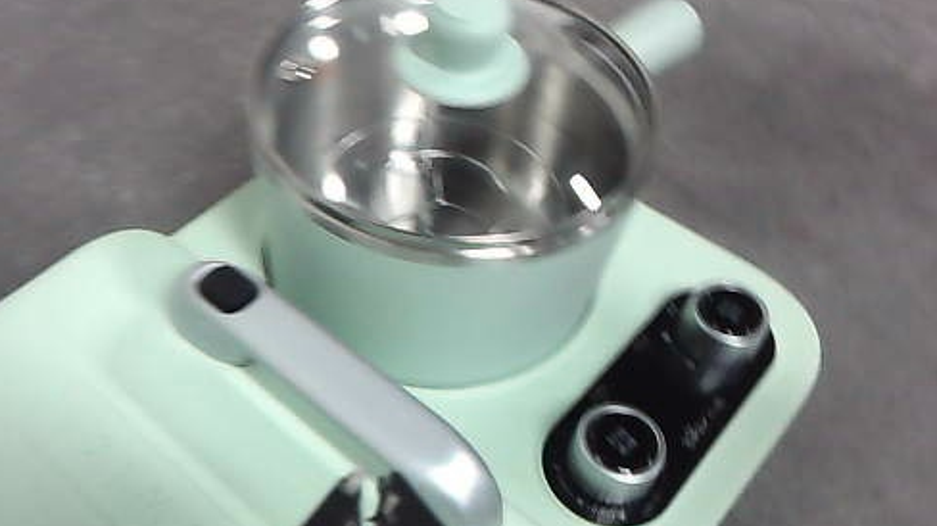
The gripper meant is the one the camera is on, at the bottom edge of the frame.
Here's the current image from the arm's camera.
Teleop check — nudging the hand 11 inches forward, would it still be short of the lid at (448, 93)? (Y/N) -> N
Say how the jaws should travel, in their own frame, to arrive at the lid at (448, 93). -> Shift 2.7 centimeters right, 2.9 centimeters up and 21.5 centimeters forward.
